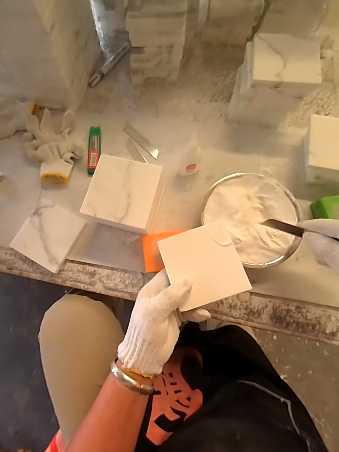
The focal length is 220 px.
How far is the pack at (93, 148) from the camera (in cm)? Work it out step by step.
Opposite edges: (94, 126), (92, 175)
Real size ≈ 9.6 cm
Size in the image = √((94 − 92)² + (175 − 126)²) = 49 px
Distance = focal length × real size / size in the image = 220 × 9.6 / 49 = 43.1 cm
